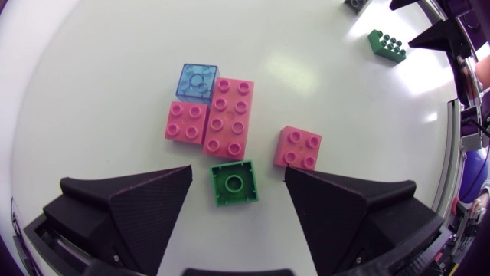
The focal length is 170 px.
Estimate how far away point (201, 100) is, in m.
0.138
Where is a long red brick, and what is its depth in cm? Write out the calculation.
Position in the image: (229, 119)
Opposite edges: (222, 157), (235, 79)
Span in the image = √((235 − 222)² + (157 − 79)²) = 79 px
Physical span ≈ 6.2 cm
Distance = focal length × physical span / span in the image = 170 × 6.2 / 79 = 13.3 cm
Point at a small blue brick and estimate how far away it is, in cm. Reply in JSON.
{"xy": [197, 80], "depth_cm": 14.0}
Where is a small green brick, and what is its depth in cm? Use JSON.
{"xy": [234, 184], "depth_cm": 12.6}
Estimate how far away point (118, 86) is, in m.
0.162
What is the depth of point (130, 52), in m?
0.170
